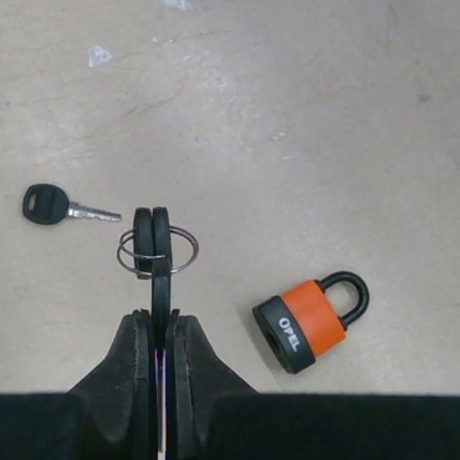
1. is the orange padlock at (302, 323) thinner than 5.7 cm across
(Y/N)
Y
